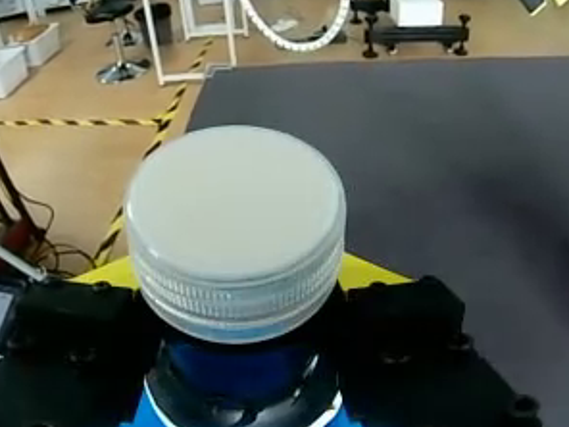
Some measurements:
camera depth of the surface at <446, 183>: 36.8cm
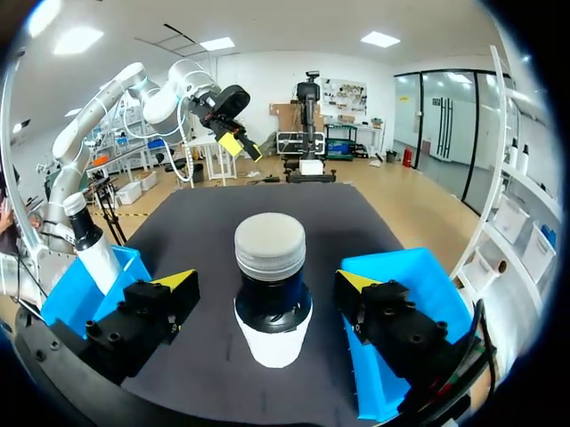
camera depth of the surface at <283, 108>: 358.6cm
